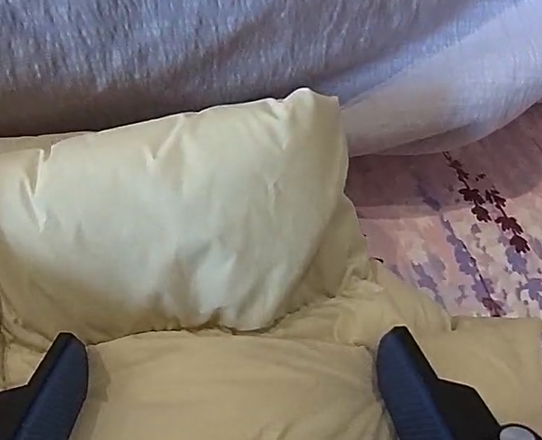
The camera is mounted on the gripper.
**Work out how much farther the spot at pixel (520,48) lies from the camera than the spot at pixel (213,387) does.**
53 millimetres.

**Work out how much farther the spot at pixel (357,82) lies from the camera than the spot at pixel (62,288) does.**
45 millimetres.

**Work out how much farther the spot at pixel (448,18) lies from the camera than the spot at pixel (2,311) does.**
35 millimetres.

